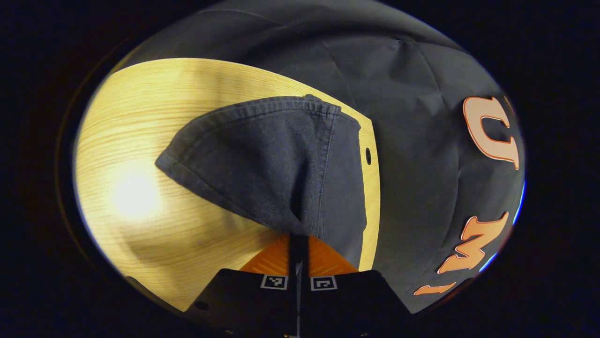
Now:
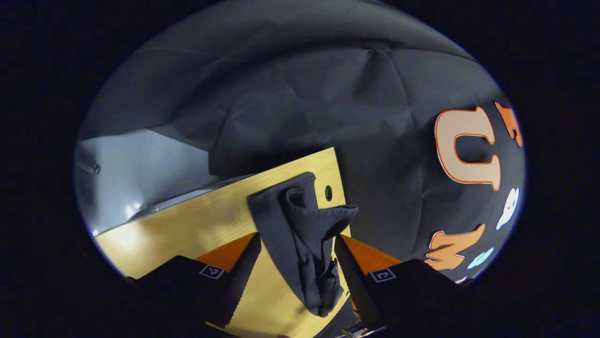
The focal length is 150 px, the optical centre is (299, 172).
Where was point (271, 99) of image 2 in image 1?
[317, 71]
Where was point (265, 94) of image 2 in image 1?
[312, 66]
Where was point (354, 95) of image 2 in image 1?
[388, 73]
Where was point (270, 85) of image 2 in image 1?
[318, 59]
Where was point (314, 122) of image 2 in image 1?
[353, 93]
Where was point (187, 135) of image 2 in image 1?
hidden
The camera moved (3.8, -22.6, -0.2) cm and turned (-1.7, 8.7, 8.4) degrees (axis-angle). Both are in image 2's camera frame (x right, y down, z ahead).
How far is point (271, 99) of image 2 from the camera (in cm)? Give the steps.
Same point in image 1: (317, 71)
Lens distortion: too large to triangulate
Depth ≈ 55.2 cm
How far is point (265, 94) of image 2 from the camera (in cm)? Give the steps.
Same point in image 1: (312, 66)
Lens distortion: too large to triangulate
Depth ≈ 53.0 cm
